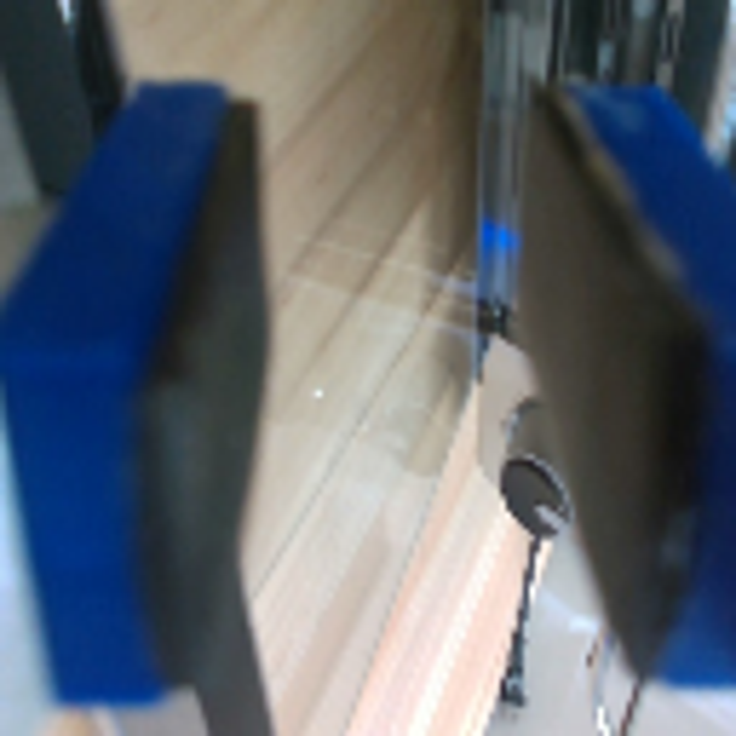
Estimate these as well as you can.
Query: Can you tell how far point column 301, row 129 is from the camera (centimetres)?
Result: Approximately 18.0 cm
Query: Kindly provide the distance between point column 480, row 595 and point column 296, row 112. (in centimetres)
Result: Approximately 34.2 cm
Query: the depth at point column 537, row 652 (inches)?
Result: Approximately 26.9 in
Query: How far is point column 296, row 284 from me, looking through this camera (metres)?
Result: Approximately 0.195 m
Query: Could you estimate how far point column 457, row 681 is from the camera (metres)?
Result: Approximately 0.468 m
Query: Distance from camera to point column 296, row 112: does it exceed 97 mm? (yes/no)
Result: Yes
